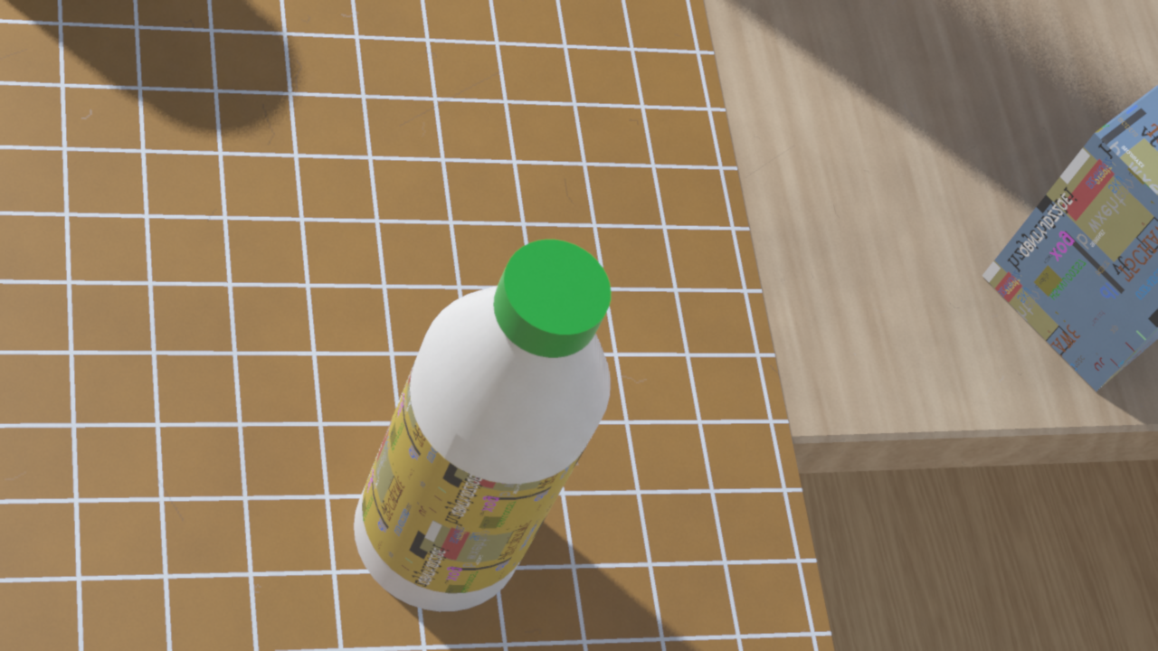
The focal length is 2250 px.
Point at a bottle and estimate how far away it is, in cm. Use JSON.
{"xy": [488, 430], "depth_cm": 63.0}
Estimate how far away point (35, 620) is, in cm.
69.2
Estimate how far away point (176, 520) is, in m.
0.72
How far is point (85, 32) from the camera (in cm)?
80.4
